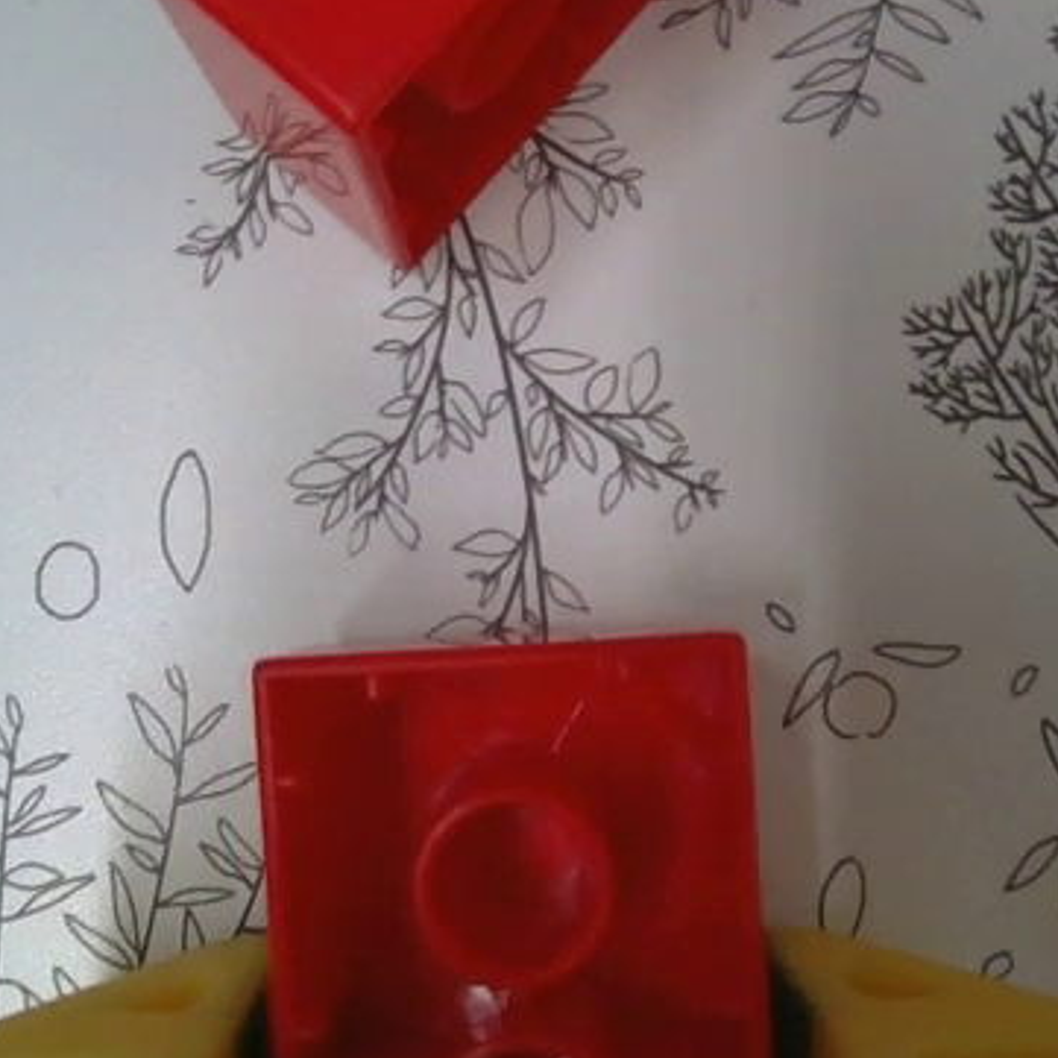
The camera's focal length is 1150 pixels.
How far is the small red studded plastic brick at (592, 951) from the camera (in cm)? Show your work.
Actual size ≈ 3.4 cm
Edge pixels: (270, 971), (767, 941)
Size in pixels = √((767 - 270)² + (971 - 941)²) = 498 px
Depth = focal length × actual size / size in pixels = 1150 × 3.4 / 498 = 7.9 cm
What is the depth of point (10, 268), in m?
0.097
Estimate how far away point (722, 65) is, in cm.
9.6
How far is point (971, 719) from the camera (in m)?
0.095
